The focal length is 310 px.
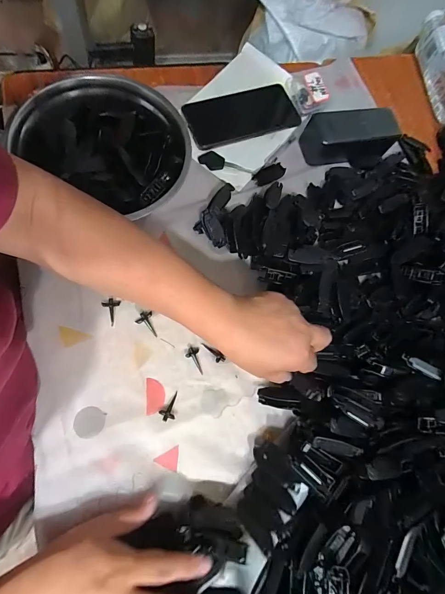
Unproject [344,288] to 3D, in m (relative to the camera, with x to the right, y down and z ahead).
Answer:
(0.144, -0.010, 0.384)

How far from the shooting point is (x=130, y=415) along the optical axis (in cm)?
33.7

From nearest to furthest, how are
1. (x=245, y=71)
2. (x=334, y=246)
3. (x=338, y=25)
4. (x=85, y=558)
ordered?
1. (x=85, y=558)
2. (x=334, y=246)
3. (x=245, y=71)
4. (x=338, y=25)

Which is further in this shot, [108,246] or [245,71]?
[245,71]

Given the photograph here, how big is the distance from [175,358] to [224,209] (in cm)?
19.8

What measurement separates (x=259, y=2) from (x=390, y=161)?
0.806 m

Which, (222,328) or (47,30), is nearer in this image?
(222,328)

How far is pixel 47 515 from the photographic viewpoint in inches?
11.55

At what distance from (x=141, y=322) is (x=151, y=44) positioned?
1.050 m

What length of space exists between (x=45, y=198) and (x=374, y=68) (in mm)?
605

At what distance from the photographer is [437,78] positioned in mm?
531

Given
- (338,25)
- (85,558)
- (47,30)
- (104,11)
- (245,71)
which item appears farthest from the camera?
(47,30)

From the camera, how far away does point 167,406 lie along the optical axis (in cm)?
34.6

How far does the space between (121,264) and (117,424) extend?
178 millimetres

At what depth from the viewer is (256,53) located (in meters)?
0.486

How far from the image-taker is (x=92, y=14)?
42.23 inches

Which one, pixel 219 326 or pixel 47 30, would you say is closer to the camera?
pixel 219 326

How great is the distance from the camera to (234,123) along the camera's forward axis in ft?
1.480

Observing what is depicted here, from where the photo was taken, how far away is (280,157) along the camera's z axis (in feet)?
1.497

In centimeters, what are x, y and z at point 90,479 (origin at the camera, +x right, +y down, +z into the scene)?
(-13.2, 18.2, 30.9)

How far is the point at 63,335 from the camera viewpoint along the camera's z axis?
0.336 m

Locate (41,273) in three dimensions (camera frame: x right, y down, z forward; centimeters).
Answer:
(-20.7, -2.7, 34.9)

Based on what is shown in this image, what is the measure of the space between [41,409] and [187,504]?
0.583 ft
